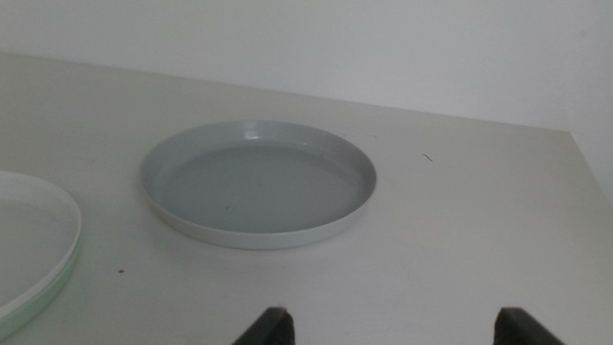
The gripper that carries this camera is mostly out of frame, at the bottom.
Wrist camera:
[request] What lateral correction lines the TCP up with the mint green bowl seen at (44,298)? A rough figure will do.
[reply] left by 8 inches
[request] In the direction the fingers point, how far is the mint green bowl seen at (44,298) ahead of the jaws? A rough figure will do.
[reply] 7 inches
